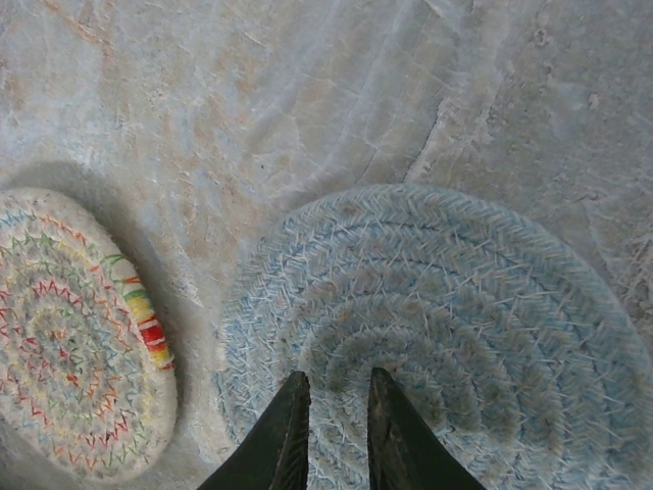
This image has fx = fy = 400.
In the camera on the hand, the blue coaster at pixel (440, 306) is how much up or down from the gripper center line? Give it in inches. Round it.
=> up 1
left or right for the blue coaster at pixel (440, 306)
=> right
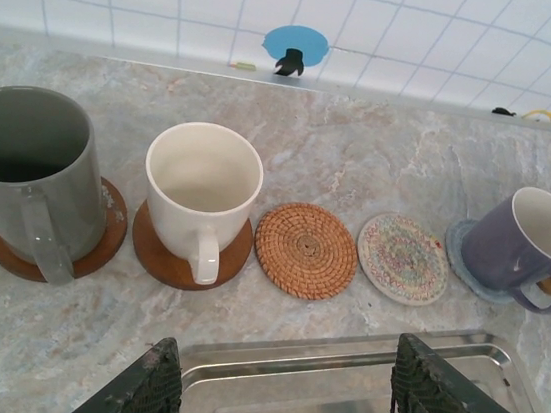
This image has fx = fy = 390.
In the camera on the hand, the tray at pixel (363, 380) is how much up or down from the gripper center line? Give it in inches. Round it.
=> down 8
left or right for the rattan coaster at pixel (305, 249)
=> right
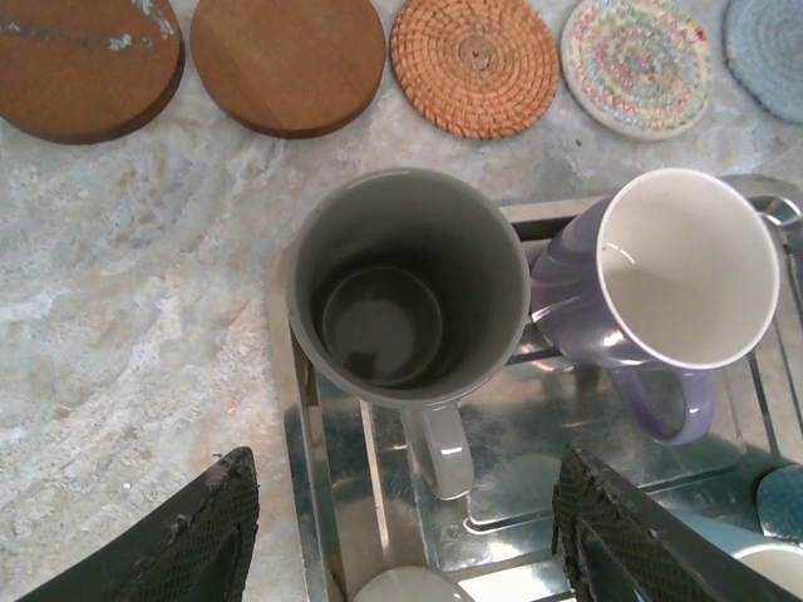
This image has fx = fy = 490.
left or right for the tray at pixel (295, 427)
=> left
